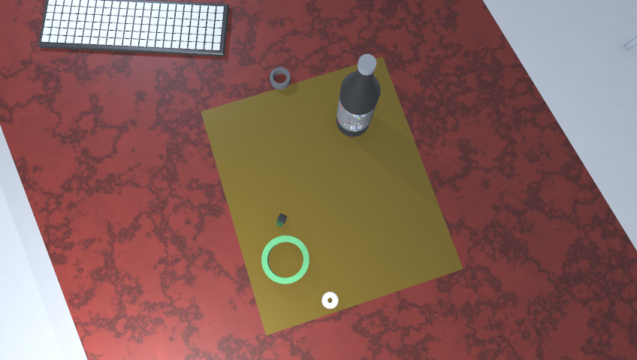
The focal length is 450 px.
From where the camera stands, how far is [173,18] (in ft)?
3.51

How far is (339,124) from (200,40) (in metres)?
0.39

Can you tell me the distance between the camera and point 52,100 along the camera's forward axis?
1045 millimetres

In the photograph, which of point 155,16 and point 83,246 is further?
point 155,16

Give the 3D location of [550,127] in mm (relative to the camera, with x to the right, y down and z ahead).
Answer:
(533, -121, 1040)

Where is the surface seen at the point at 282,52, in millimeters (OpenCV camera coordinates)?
(-86, -303, 1071)

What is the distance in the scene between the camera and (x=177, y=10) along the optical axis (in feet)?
3.52

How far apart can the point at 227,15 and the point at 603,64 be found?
157.1 cm

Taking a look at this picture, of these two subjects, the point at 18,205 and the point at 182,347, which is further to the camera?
the point at 18,205

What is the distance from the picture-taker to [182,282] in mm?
969

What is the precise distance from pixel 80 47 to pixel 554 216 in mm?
1145

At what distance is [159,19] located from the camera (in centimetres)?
106.7

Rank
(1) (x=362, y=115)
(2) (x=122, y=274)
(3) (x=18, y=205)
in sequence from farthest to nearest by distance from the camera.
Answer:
1. (3) (x=18, y=205)
2. (2) (x=122, y=274)
3. (1) (x=362, y=115)

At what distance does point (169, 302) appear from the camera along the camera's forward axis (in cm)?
96.1

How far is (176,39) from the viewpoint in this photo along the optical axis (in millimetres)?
1058

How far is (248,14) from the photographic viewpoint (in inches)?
42.89

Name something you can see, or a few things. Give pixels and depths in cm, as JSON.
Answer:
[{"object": "gear", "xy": [330, 304], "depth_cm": 94.7}, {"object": "keyboard", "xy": [135, 26], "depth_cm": 106.3}]

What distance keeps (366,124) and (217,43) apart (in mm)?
404
